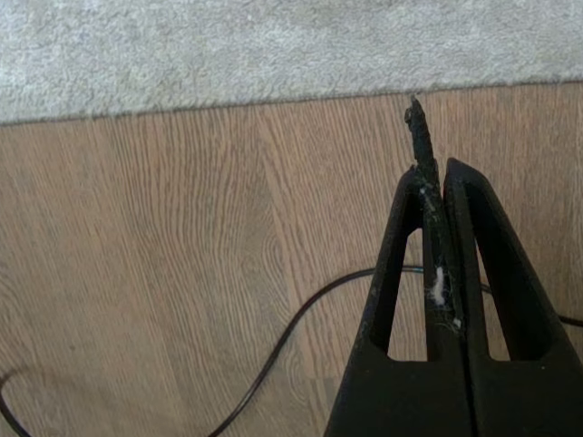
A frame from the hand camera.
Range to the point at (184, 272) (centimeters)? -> about 57.0 centimeters
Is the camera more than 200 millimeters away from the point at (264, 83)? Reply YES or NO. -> YES
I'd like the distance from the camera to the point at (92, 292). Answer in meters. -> about 0.602 meters
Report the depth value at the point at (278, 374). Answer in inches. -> about 23.8 inches
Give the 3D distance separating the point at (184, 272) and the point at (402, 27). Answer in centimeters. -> about 29.9 centimeters
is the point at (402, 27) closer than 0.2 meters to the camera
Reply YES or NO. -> NO
